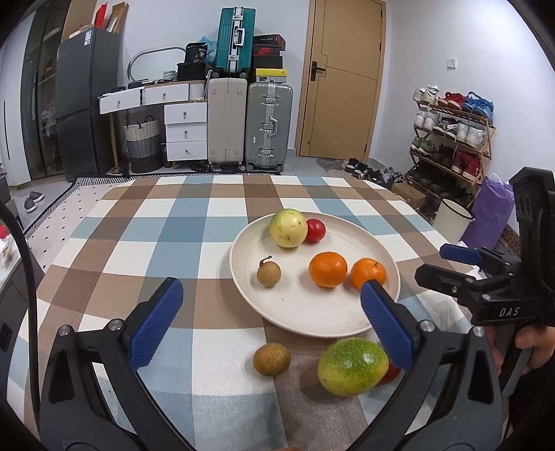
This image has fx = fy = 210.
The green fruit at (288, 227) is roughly 5.7cm across.
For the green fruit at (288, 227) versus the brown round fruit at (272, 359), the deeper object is the green fruit.
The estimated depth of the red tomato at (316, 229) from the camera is 32.8cm.
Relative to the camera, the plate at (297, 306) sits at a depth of 23.6cm.
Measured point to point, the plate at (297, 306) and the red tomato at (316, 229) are 13.2cm apart.
